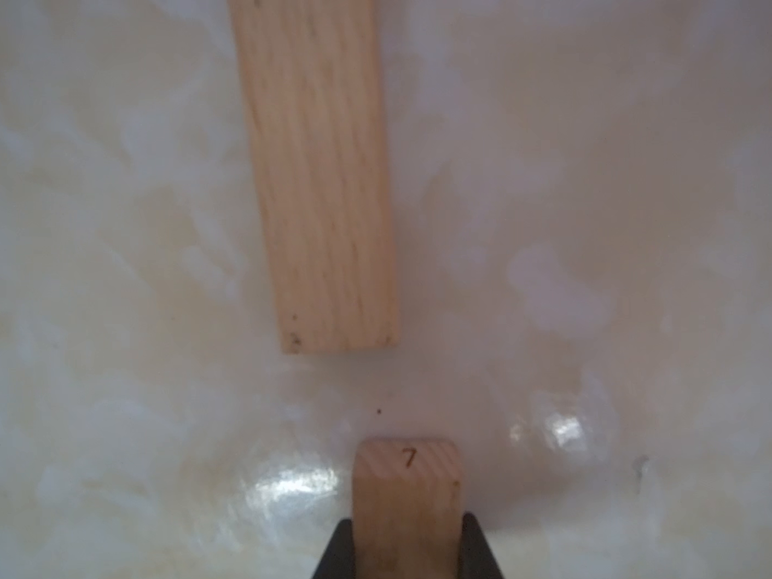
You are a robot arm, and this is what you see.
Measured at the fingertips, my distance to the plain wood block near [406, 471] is 24 millimetres.
